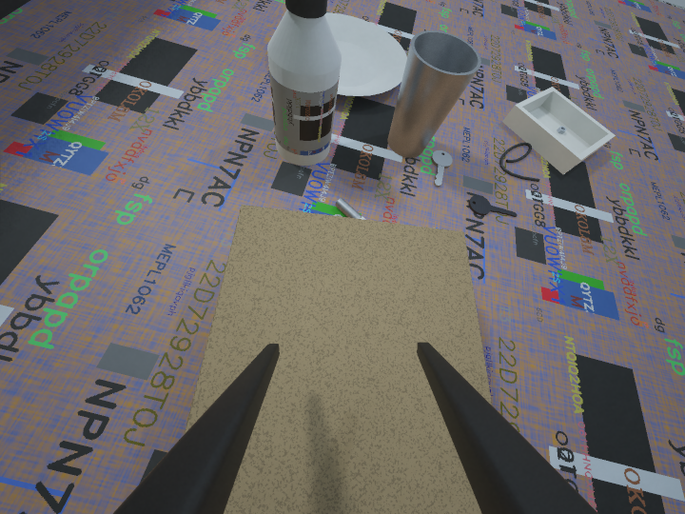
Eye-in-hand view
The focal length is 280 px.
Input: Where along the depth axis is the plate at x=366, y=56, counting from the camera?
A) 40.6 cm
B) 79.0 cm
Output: A
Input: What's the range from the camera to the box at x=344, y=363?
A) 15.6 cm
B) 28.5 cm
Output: A
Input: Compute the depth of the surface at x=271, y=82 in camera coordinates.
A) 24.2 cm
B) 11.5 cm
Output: A
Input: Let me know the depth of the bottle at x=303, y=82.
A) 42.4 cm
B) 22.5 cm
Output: B
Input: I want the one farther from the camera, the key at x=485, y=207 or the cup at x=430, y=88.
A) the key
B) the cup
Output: A
